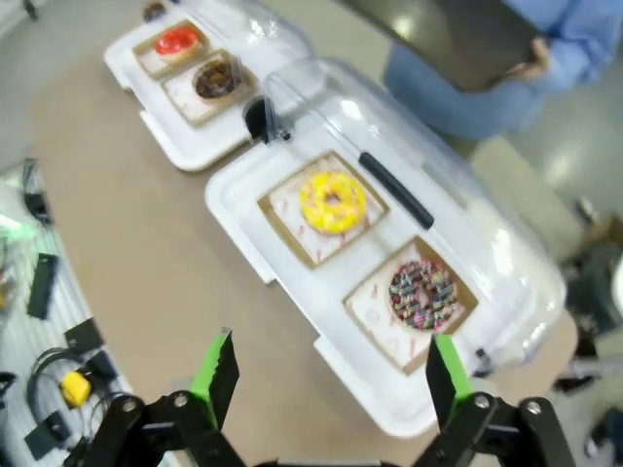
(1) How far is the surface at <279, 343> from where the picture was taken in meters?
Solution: 0.452 m.
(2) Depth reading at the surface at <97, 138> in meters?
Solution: The depth is 0.568 m.
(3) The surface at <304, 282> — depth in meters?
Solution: Roughly 0.472 m.
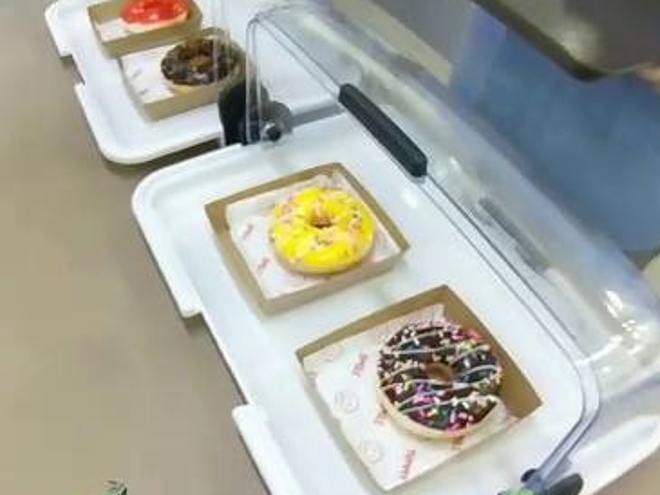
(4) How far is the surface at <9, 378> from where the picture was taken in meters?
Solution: 0.493 m.
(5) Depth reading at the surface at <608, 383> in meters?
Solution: The depth is 0.306 m.
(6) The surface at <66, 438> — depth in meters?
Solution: Roughly 0.459 m.
